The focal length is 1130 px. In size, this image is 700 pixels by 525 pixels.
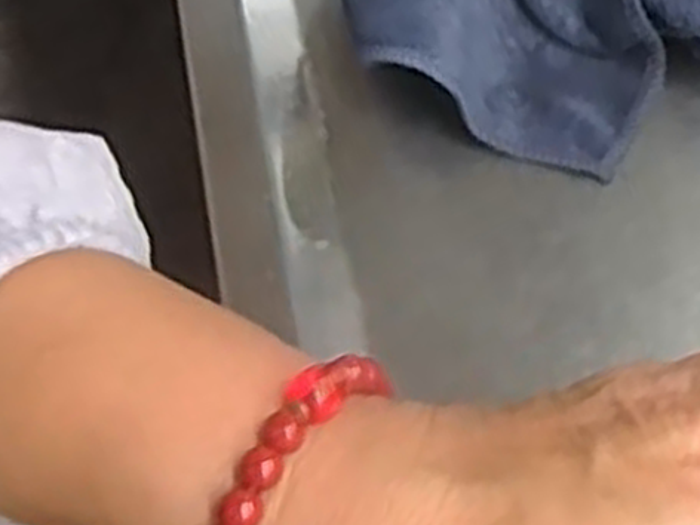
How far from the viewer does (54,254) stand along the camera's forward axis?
257mm

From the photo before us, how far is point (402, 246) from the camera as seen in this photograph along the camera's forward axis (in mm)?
396

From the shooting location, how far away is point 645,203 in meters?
0.38

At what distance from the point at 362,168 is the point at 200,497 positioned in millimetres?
216

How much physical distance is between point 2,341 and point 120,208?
0.06m

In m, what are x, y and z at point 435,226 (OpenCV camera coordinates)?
(0.031, -0.013, 0.397)

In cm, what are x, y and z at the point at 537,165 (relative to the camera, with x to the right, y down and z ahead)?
(6.7, -3.5, 39.9)

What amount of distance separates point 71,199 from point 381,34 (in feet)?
0.51

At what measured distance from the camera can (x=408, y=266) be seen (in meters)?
0.39

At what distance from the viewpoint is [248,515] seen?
20.9 centimetres

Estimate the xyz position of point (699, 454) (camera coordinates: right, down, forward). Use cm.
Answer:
(6.2, 3.4, 19.5)

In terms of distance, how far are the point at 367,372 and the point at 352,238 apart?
0.17m

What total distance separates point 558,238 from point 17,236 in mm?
192

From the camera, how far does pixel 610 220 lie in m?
0.39

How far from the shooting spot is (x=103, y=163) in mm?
282

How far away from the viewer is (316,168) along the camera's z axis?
420mm

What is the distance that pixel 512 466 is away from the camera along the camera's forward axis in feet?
0.67
